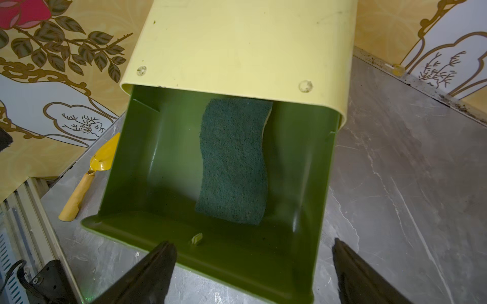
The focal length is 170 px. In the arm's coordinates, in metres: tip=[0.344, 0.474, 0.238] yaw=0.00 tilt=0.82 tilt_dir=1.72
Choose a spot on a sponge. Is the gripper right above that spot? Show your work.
Sponge: at (232, 200)
Where the gripper would land: (270, 228)
Offset right in the image ~ -0.028 m
Offset up in the image ~ 0.032 m
Image right, in the arm's axes = (cos(yaw), sin(yaw)) = (cos(0.00), sin(0.00)) = (1.000, 0.000)
Image up, in the arm's axes = (-sin(yaw), cos(yaw)) = (0.000, 1.000)
Move = offset right * image right + offset up * image up = -0.028 * (1.000, 0.000) + 0.032 * (0.000, 1.000) = (-0.028, 0.032) m
Goal = tip + move = (0.344, 0.474) + (-0.028, 0.032) = (0.316, 0.506) m
Length of the move = sqrt((-0.028)**2 + 0.032**2) = 0.043 m
Lined up (within 0.02 m)? 0.043 >= 0.02, so no
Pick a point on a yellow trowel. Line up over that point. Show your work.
Yellow trowel: at (102, 159)
Where the gripper would land: (270, 228)
Offset right in the image ~ -0.361 m
Offset up in the image ~ 0.128 m
Image right, in the arm's axes = (cos(yaw), sin(yaw)) = (cos(0.00), sin(0.00)) = (1.000, 0.000)
Image up, in the arm's axes = (-sin(yaw), cos(yaw)) = (0.000, 1.000)
Move = offset right * image right + offset up * image up = -0.361 * (1.000, 0.000) + 0.128 * (0.000, 1.000) = (-0.361, 0.128) m
Goal = tip + move = (0.344, 0.474) + (-0.361, 0.128) = (-0.017, 0.602) m
Length of the move = sqrt((-0.361)**2 + 0.128**2) = 0.383 m
Lined up before moving (within 0.02 m)? 0.383 >= 0.02, so no
